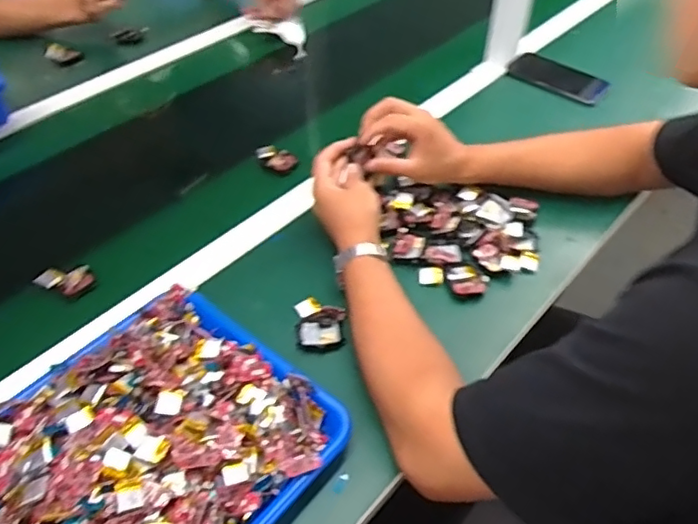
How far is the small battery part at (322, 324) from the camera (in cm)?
62.1
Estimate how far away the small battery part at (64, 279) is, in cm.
66.7
